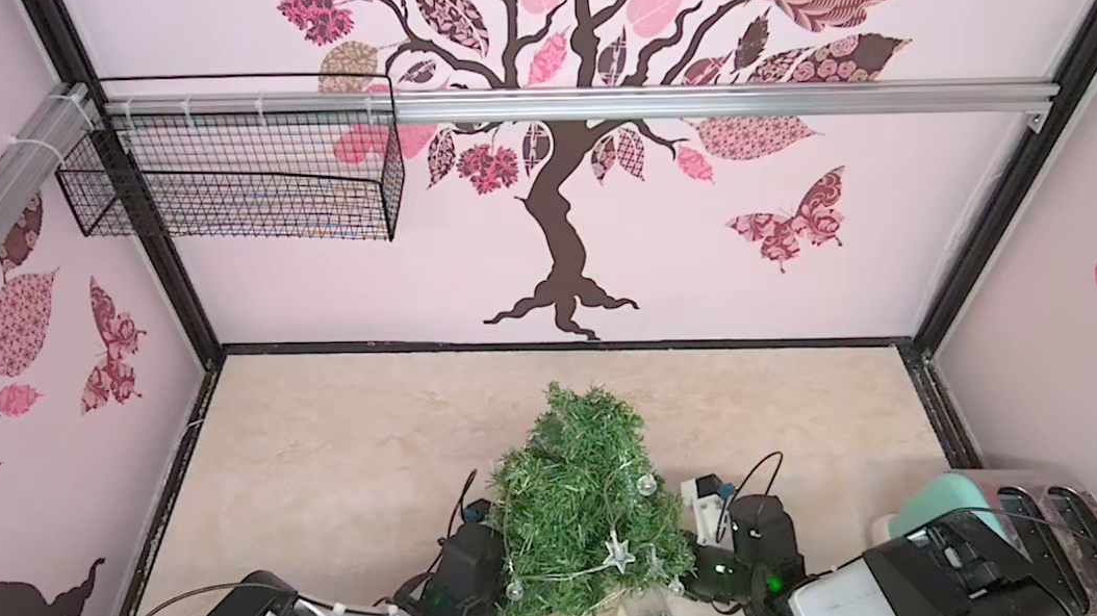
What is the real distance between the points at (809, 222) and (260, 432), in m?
0.889
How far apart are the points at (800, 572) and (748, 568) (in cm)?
5.8
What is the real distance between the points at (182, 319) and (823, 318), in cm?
103.5
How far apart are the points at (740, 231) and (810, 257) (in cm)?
12.6
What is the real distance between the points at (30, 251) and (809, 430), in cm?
104.1
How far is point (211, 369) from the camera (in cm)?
125.9
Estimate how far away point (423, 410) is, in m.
1.167
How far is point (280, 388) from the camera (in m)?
1.197
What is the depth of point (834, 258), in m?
1.181
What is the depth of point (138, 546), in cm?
105.9
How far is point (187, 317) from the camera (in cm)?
118.6
